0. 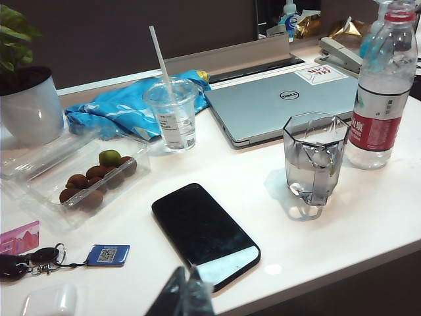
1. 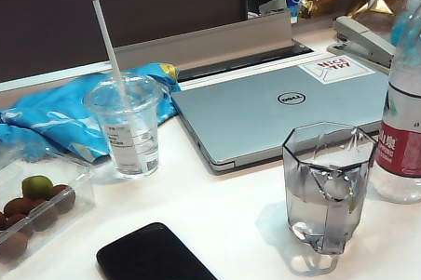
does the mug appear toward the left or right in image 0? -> right
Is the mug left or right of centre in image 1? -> right
